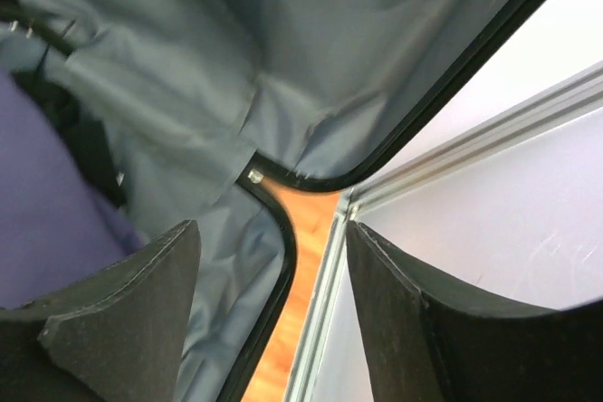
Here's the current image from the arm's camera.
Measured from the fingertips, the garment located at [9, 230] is 8.8 in away.
